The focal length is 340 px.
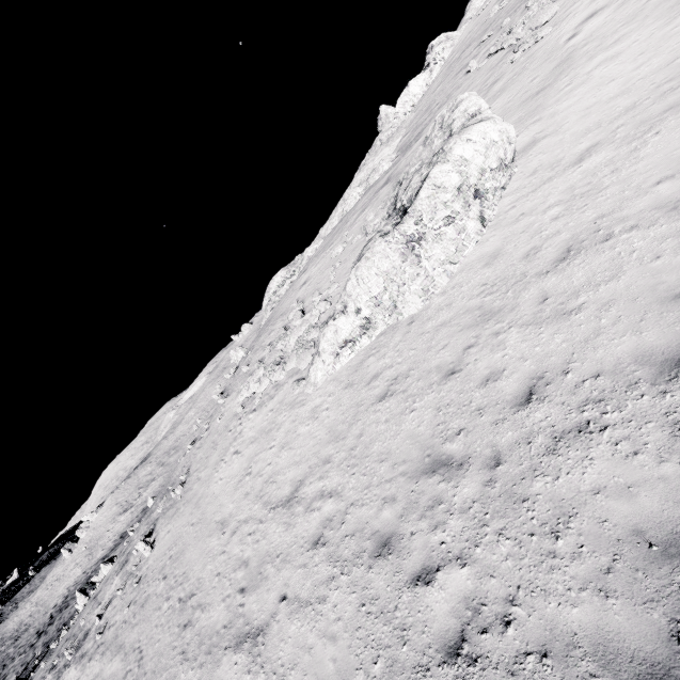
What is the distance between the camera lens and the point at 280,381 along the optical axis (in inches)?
643

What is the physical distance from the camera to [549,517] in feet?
16.5

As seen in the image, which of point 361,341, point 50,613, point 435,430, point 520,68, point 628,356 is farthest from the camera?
point 50,613

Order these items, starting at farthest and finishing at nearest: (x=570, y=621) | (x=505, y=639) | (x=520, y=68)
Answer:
(x=520, y=68) → (x=505, y=639) → (x=570, y=621)

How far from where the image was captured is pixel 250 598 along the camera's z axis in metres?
8.77

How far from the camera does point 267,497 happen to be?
11.3 m

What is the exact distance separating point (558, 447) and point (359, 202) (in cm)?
2204

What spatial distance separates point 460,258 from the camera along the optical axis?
450 inches

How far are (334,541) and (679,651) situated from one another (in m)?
5.89

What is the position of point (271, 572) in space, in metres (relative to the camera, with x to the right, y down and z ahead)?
(-1.76, 5.98, 8.80)

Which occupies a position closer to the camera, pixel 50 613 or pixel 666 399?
pixel 666 399

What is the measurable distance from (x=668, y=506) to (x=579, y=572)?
4.47ft

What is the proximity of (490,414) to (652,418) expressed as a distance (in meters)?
2.56

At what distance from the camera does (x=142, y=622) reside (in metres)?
12.3

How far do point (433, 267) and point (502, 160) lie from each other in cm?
427

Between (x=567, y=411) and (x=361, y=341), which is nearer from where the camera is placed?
(x=567, y=411)

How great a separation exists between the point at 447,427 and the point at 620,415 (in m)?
3.14

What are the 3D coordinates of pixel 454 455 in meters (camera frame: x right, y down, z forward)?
(2.34, 2.36, 7.01)

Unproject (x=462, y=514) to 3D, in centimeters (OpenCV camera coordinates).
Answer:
(217, 307, 605)

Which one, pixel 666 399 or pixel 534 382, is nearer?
pixel 666 399

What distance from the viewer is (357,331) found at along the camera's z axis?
1280 cm

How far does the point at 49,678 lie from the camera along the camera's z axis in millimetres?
17577

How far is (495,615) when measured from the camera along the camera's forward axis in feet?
15.6
